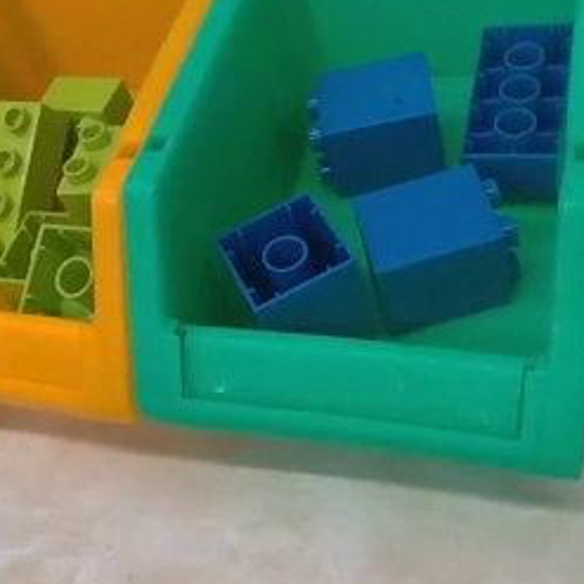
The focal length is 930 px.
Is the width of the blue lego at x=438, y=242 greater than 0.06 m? no
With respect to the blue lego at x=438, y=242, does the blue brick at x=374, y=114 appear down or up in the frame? up
